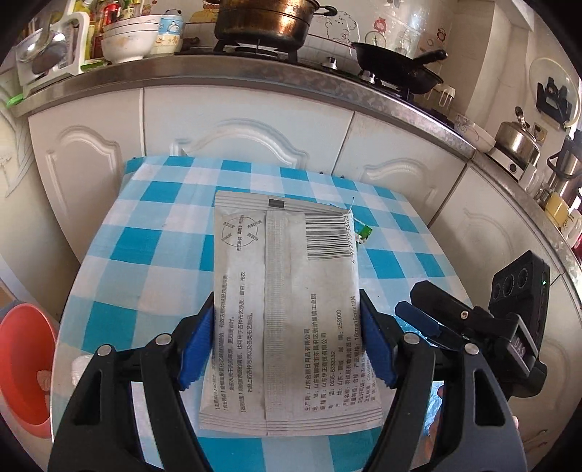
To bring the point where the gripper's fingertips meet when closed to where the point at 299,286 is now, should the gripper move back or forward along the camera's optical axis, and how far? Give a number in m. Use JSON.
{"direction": "back", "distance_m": 0.023}

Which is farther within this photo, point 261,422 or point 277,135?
point 277,135

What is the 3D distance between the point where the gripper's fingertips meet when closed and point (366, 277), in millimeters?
182

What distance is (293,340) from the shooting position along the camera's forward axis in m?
0.098

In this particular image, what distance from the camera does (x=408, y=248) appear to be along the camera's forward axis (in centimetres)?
35.4

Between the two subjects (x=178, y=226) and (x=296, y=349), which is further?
(x=178, y=226)

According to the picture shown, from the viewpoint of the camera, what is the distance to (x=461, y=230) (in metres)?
0.509

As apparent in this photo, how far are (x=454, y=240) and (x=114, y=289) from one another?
77.0cm

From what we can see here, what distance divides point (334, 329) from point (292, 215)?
6.6 centimetres

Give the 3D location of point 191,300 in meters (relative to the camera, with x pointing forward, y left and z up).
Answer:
(0.198, 0.094, -0.062)

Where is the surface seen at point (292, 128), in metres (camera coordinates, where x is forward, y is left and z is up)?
(0.393, -0.010, 0.209)

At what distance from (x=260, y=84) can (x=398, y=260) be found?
37.5cm

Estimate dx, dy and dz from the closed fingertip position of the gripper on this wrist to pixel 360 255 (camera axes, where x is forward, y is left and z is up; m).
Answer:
(0.176, -0.105, 0.008)

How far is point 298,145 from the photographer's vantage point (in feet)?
1.380

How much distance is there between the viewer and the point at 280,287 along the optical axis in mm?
107

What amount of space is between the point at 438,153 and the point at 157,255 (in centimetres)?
63.2

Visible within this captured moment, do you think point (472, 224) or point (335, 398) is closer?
point (335, 398)

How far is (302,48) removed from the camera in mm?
629

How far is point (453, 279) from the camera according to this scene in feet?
1.074

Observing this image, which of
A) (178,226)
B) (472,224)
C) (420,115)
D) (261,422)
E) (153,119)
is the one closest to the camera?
(261,422)

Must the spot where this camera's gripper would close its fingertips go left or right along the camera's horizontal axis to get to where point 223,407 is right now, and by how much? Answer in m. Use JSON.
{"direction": "left", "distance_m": 0.032}

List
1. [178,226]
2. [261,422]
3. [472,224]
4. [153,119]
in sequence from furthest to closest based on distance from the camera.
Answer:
[472,224] > [153,119] > [178,226] > [261,422]

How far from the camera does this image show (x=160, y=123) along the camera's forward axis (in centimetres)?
33.6

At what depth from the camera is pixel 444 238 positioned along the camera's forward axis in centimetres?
57.2

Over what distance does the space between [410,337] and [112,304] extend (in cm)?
24.2

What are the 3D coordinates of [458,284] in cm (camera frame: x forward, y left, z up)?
(32.0, -31.9, -8.9)

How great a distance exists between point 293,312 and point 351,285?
0.032m
